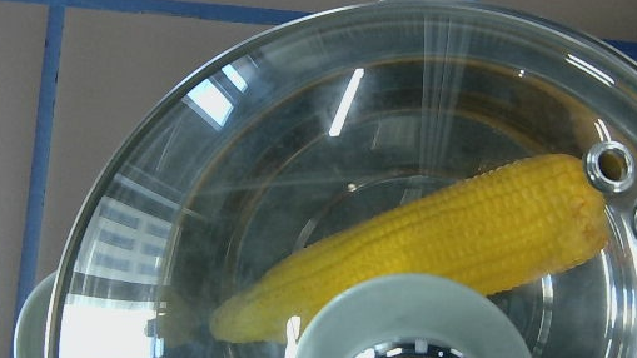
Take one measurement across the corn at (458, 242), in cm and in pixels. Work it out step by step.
Physical size ≈ 17.3 cm
Opposite edges: (211, 325), (601, 195)
Size in the image = sqrt((601 - 211)^2 + (325 - 195)^2) = 411 px
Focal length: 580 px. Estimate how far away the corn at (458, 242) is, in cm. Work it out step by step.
Depth = focal length * physical size / size in the image = 580 * 17.3 / 411 = 24.4 cm
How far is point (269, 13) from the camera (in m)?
0.34
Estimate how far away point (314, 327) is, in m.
0.16
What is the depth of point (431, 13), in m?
0.20
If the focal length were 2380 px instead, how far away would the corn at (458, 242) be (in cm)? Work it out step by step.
Depth = focal length * physical size / size in the image = 2380 * 17.3 / 411 = 100.2 cm
